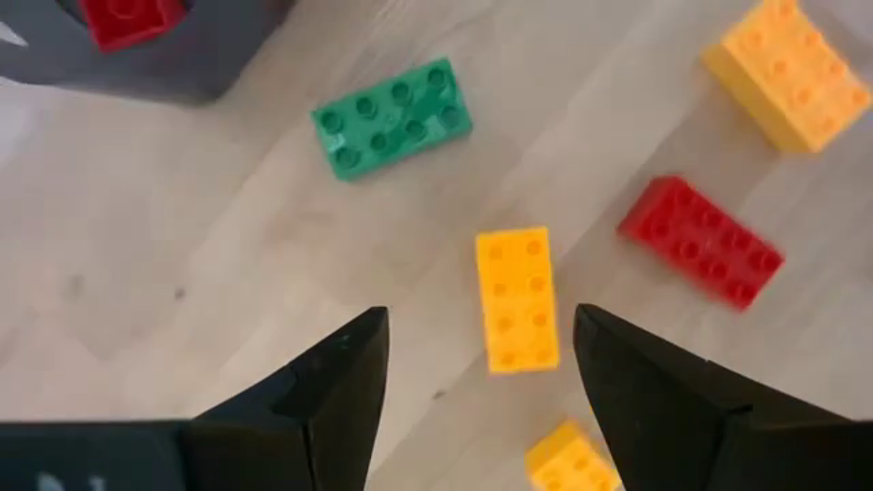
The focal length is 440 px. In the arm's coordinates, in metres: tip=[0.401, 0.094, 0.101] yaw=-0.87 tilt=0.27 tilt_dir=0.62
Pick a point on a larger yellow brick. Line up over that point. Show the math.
Larger yellow brick: at (789, 71)
Spot straight below the gripper: (457, 273)
Gap right in the image ≈ 0.137 m
Gap up in the image ≈ 0.086 m
Image right, in the arm's axes = (cos(yaw), sin(yaw)) = (cos(-0.87), sin(-0.87)) = (0.645, -0.764)
Image up, in the arm's axes = (-sin(yaw), cos(yaw)) = (0.764, 0.645)
Move = gap right × image right + gap up × image up = 0.137 × (0.645, -0.764) + 0.086 × (0.764, 0.645) = (0.154, -0.049) m
Target = tip + move = (0.401, 0.094) + (0.154, -0.049) = (0.555, 0.045) m
Length of the move = √(0.154² + (-0.049)²) = 0.162 m
Lined up before the move (within 0.02 m)? 0.162 ≥ 0.02, so no
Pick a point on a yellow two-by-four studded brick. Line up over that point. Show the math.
Yellow two-by-four studded brick: at (517, 299)
Spot straight below the gripper: (457, 273)
Gap right in the image ≈ 0.026 m
Gap up in the image ≈ -0.008 m
Image right, in the arm's axes = (cos(yaw), sin(yaw)) = (cos(-0.87), sin(-0.87)) = (0.645, -0.764)
Image up, in the arm's axes = (-sin(yaw), cos(yaw)) = (0.764, 0.645)
Move = gap right × image right + gap up × image up = 0.026 × (0.645, -0.764) + (-0.008) × (0.764, 0.645) = (0.011, -0.025) m
Target = tip + move = (0.401, 0.094) + (0.011, -0.025) = (0.412, 0.069) m
Length of the move = √(0.011² + (-0.025)²) = 0.027 m
Lined up before the move (within 0.02 m)? 0.027 ≥ 0.02, so no
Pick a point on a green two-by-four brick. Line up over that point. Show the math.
Green two-by-four brick: at (392, 117)
Spot straight below the gripper: (457, 273)
Gap right in the image ≈ -0.028 m
Gap up in the image ≈ 0.068 m
Image right, in the arm's axes = (cos(yaw), sin(yaw)) = (cos(-0.87), sin(-0.87)) = (0.645, -0.764)
Image up, in the arm's axes = (-sin(yaw), cos(yaw)) = (0.764, 0.645)
Move = gap right × image right + gap up × image up = -0.028 × (0.645, -0.764) + 0.068 × (0.764, 0.645) = (0.034, 0.065) m
Target = tip + move = (0.401, 0.094) + (0.034, 0.065) = (0.435, 0.159) m
Length of the move = √(0.034² + 0.065²) = 0.073 m
Lined up before the move (within 0.02 m)? 0.073 ≥ 0.02, so no
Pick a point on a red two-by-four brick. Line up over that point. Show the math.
Red two-by-four brick: at (700, 239)
Spot straight below the gripper: (457, 273)
Gap right in the image ≈ 0.106 m
Gap up in the image ≈ 0.017 m
Image right, in the arm's axes = (cos(yaw), sin(yaw)) = (cos(-0.87), sin(-0.87)) = (0.645, -0.764)
Image up, in the arm's axes = (-sin(yaw), cos(yaw)) = (0.764, 0.645)
Move = gap right × image right + gap up × image up = 0.106 × (0.645, -0.764) + 0.017 × (0.764, 0.645) = (0.081, -0.070) m
Target = tip + move = (0.401, 0.094) + (0.081, -0.070) = (0.482, 0.024) m
Length of the move = √(0.081² + (-0.070)²) = 0.107 m
Lined up before the move (within 0.02 m)? 0.107 ≥ 0.02, so no
